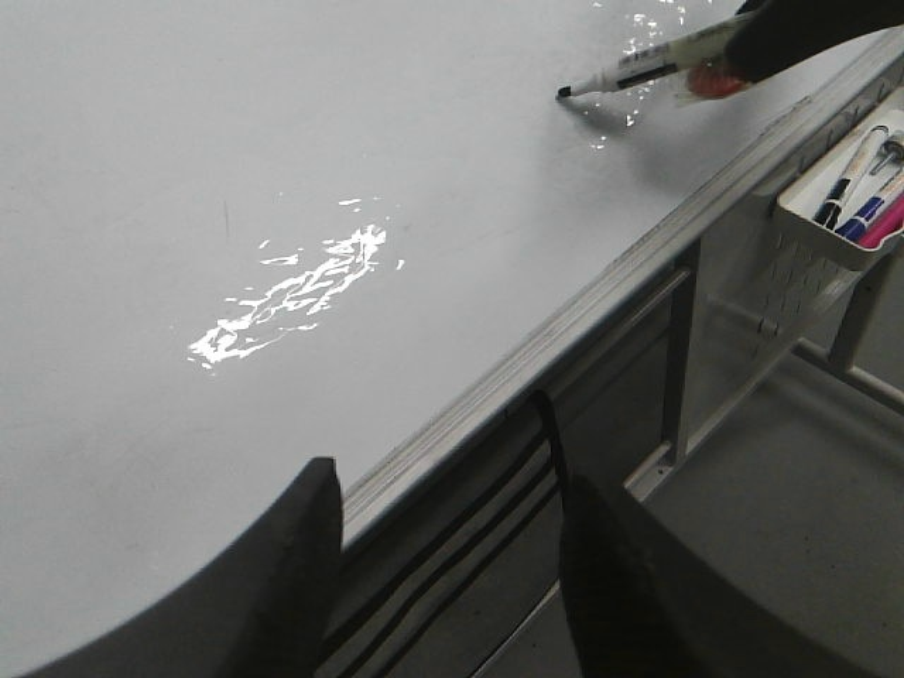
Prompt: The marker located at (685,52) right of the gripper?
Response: Yes.

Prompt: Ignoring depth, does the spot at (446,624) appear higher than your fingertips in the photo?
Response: No.

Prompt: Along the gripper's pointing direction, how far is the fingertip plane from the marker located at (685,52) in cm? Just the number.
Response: 22.9

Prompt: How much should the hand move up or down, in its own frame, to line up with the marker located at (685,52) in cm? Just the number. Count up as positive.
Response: 7.0

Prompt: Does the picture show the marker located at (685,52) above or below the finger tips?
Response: Above.

